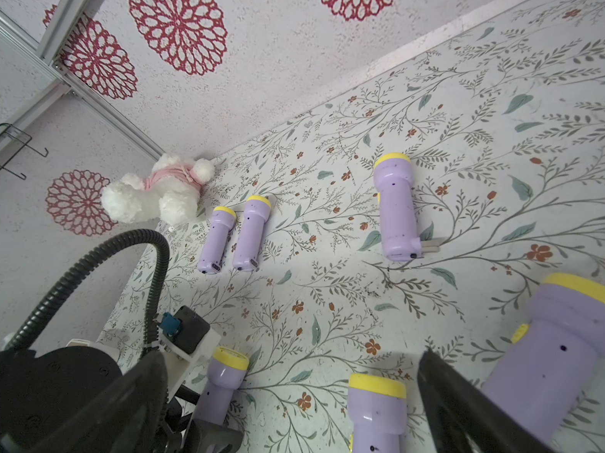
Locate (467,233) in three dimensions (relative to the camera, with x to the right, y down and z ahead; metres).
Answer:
(0.166, 0.007, 0.266)

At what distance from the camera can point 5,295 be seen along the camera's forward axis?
531 mm

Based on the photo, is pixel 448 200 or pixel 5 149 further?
pixel 5 149

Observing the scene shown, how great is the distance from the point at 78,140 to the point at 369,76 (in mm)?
768

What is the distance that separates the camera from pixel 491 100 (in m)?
0.337

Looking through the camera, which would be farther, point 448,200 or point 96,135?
point 96,135

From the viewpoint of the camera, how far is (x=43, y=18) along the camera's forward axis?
56.0 centimetres

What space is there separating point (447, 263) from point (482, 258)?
1.13 inches

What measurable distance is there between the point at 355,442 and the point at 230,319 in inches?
9.53

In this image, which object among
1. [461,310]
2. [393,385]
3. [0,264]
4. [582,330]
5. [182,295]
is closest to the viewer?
[582,330]

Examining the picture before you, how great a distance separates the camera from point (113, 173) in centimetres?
73.8

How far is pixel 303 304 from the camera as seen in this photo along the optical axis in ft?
1.083

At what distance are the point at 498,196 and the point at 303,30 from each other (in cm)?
45.6

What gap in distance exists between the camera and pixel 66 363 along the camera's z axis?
0.145m

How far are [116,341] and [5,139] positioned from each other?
19.11 inches

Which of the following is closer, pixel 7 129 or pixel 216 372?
pixel 216 372

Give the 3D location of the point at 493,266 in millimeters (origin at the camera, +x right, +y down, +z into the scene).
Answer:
(172, 33, 240)

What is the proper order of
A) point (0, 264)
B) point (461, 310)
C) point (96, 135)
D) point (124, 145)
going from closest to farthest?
point (461, 310) < point (0, 264) < point (96, 135) < point (124, 145)

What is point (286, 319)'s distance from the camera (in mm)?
333

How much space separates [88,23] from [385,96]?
0.669 m

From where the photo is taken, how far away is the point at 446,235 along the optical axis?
0.908ft

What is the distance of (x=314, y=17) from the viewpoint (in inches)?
19.18

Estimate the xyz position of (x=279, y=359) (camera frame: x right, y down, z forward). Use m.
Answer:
(-0.028, 0.148, 0.310)
